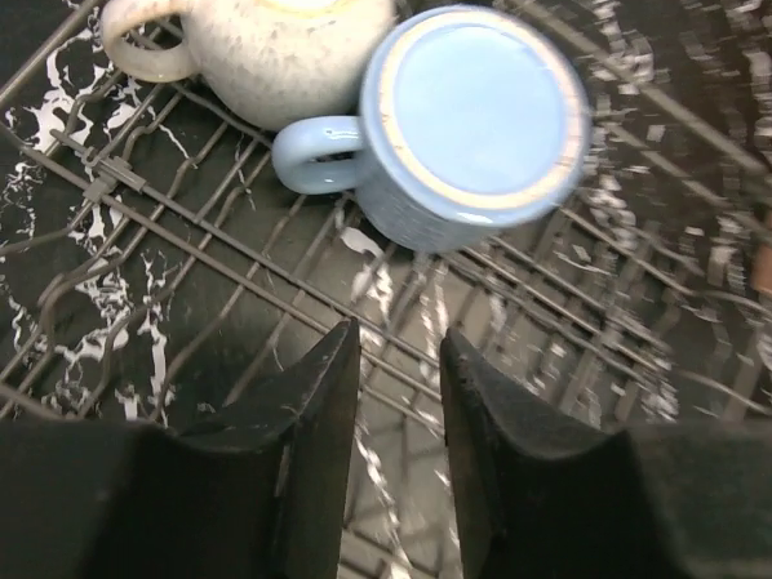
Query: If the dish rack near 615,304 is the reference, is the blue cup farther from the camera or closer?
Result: Closer
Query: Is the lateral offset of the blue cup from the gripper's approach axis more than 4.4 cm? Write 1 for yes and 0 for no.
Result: 0
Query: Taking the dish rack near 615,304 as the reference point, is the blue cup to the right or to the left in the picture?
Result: Left
